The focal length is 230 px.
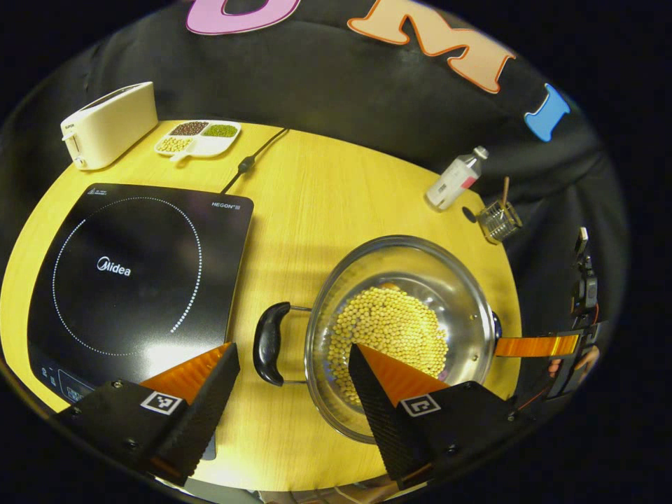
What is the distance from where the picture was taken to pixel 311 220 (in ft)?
1.012

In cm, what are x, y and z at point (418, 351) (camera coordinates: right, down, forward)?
(11.6, 14.7, 25.9)

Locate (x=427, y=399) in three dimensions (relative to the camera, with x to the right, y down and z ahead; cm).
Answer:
(4.3, 7.0, 7.0)

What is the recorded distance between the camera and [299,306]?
9.43 inches

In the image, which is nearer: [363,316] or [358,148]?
[363,316]

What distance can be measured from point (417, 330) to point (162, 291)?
0.997 feet

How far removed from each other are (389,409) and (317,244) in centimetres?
24.0

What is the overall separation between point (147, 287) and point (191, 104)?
48.7 cm

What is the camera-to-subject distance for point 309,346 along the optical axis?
0.158m

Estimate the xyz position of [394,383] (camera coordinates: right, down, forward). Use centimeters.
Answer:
(3.4, 7.6, 9.5)

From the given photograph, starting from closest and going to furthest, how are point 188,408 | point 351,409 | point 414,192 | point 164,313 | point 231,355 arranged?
point 188,408 → point 231,355 → point 164,313 → point 351,409 → point 414,192

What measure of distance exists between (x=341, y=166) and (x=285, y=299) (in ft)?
1.006

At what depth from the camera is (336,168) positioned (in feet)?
1.301

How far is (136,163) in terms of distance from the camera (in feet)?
0.833

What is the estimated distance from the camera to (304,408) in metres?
0.182

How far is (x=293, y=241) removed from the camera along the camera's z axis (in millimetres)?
280

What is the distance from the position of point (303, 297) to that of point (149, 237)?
0.187 m

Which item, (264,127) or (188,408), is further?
(264,127)

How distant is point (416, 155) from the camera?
19.50 inches

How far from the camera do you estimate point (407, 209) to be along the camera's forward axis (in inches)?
15.91

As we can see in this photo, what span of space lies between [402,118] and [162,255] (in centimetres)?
52.0

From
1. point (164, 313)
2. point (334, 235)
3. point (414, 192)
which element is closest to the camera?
point (164, 313)
